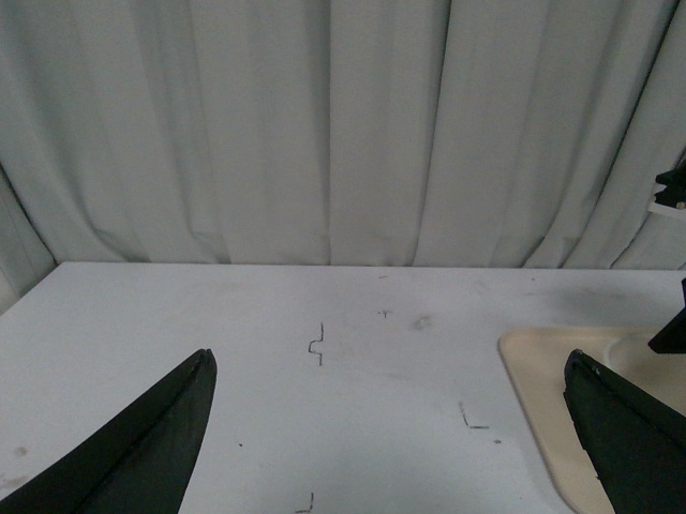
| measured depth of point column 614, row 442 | 8 cm |
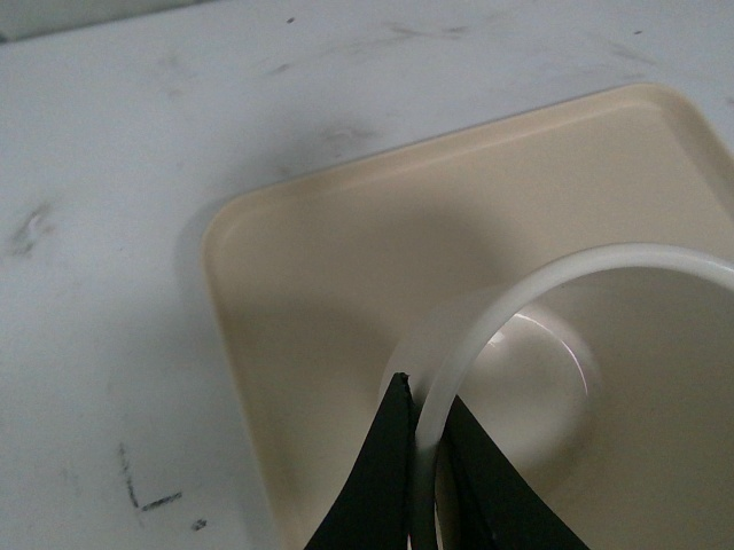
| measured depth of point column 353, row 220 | 24 cm |
